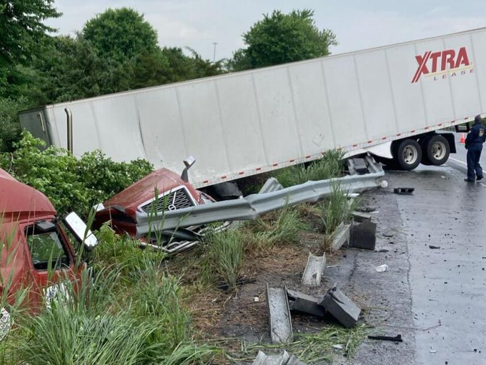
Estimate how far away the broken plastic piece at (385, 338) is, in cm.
528.1
